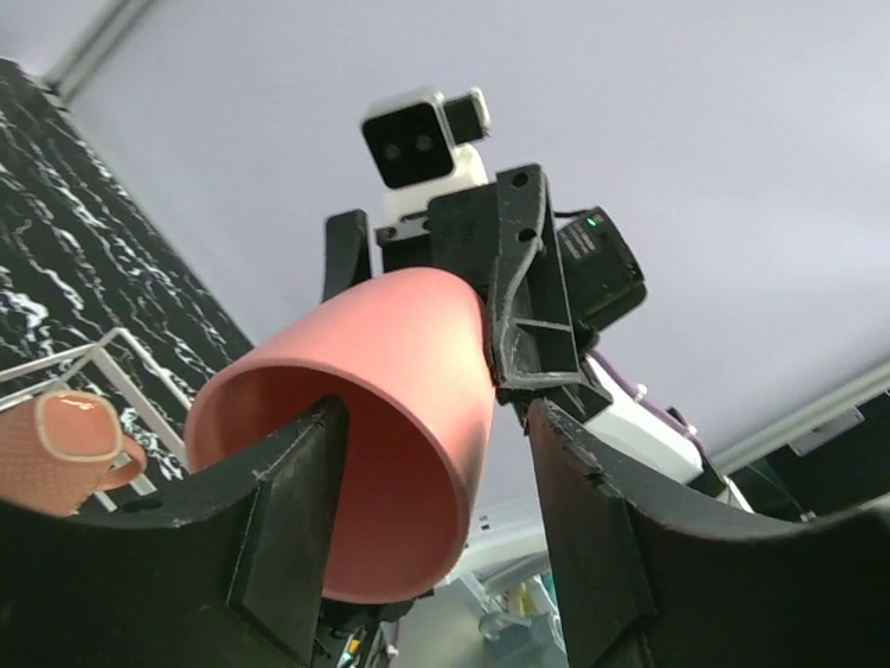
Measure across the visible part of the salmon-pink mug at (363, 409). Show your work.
Actual size ≈ 6.3 cm
Opposite edges: (282, 332), (471, 511)
Size in pixels = √((471 - 282)² + (511 - 332)²) = 260 px
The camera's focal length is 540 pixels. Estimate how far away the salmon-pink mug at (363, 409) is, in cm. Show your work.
Depth = focal length · actual size / size in pixels = 540 · 6.3 / 260 = 13.1 cm
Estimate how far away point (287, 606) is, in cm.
9.4
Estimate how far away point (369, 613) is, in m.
0.56
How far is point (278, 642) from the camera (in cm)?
8.9
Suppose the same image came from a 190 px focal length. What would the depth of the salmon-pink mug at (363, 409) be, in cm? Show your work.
Depth = focal length · actual size / size in pixels = 190 · 6.3 / 260 = 4.6 cm
